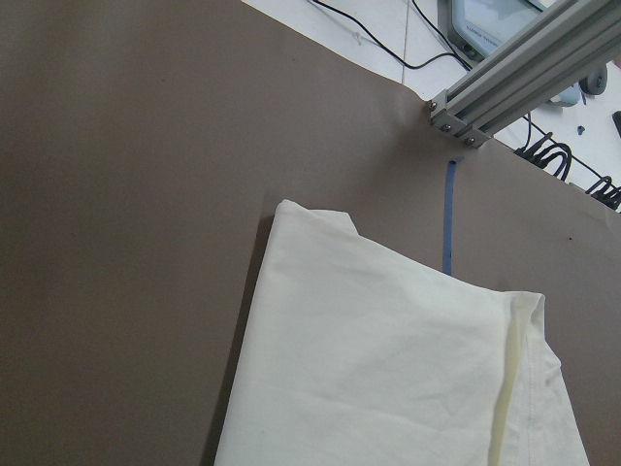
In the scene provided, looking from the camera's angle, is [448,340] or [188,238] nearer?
[188,238]

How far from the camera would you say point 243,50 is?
38.0 cm

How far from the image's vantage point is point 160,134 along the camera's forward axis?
319mm

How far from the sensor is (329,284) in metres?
0.344

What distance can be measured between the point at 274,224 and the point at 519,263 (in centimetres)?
27.5

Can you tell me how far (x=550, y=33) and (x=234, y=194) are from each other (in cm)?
27.3

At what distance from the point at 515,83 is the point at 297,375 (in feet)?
1.014

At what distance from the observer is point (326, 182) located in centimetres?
37.6

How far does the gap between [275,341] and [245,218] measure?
9.0cm

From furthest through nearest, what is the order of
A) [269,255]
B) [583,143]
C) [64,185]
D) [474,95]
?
1. [583,143]
2. [474,95]
3. [269,255]
4. [64,185]

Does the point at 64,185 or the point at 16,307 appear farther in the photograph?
the point at 64,185

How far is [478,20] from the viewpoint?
2.463 feet

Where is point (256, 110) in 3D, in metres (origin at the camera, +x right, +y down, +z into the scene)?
(-0.044, -0.102, 0.367)

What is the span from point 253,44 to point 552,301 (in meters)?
0.390

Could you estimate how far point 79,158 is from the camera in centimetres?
28.7

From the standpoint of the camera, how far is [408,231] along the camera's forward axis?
0.403 meters

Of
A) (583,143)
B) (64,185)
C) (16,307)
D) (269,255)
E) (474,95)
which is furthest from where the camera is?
(583,143)

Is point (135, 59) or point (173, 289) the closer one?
point (173, 289)

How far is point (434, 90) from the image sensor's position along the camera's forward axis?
668 millimetres

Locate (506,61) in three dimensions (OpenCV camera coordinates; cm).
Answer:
(16.7, -14.9, 38.6)

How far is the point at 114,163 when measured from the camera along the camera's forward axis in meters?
0.296

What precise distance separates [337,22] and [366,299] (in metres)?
0.428

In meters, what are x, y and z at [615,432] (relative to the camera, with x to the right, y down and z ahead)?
(0.306, 0.198, 0.449)
